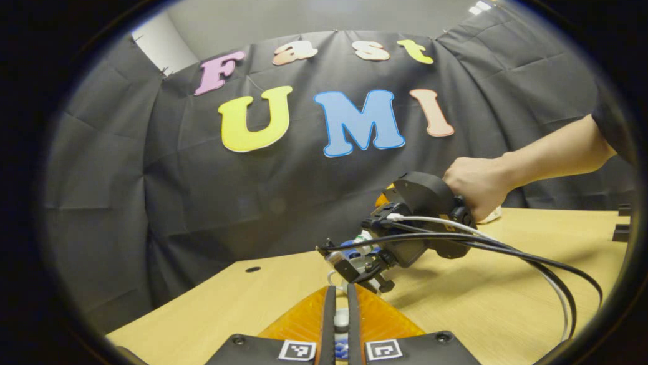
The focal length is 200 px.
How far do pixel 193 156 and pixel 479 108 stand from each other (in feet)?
4.692

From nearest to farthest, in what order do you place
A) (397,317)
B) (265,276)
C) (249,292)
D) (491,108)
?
1. (397,317)
2. (249,292)
3. (265,276)
4. (491,108)

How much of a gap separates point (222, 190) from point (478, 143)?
3.984 ft

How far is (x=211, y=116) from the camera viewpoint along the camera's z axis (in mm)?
785

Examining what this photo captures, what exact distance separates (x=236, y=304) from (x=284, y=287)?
140mm

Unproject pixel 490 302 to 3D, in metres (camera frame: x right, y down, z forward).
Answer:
(0.235, 0.188, 0.157)

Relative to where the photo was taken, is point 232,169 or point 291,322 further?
point 232,169

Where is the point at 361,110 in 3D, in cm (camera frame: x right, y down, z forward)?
(15.5, -36.3, 82.0)

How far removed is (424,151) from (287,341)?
3.003 ft

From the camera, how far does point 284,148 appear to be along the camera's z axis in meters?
0.786

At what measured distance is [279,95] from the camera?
81.1 centimetres

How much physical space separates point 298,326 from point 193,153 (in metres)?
0.922

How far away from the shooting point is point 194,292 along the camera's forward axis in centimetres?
41.6

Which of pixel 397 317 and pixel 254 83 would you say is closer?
pixel 397 317

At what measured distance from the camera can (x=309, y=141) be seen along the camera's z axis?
2.601ft

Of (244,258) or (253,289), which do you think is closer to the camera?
(253,289)

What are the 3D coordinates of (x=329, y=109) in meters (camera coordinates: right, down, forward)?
(0.018, -0.355, 0.812)

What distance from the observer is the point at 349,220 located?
2.570 ft

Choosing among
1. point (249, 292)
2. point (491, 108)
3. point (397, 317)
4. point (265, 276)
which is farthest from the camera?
point (491, 108)

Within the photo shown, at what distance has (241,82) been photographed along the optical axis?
822 mm

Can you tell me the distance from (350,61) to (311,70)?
0.212 metres

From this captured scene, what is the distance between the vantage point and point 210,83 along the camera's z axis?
2.724 ft

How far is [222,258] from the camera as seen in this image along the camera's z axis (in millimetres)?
745
